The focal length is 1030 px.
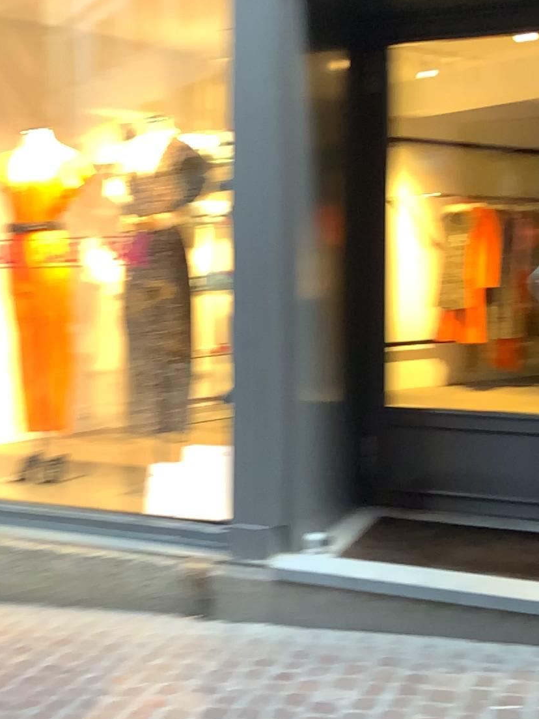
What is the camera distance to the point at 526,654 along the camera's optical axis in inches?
136

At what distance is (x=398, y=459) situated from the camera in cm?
485

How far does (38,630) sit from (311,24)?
8.52 feet

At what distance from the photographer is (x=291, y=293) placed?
398 cm

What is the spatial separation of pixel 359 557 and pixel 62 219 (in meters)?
2.10

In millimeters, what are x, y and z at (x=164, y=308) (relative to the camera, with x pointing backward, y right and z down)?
(-4723, -480, -236)

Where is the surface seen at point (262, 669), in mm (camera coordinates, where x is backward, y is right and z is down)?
(-3510, -25, 1040)

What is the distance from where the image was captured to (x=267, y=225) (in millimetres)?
3921

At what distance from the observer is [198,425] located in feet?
15.7

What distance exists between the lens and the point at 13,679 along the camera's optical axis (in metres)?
3.56

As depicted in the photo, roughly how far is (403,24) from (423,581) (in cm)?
225

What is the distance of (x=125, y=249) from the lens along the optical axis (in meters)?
4.71

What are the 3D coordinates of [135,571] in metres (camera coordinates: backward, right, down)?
(-4.25, -0.55, 0.87)

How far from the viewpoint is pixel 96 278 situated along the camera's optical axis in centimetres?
481

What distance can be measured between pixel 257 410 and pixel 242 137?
41.3 inches

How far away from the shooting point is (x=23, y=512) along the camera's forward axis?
473 centimetres
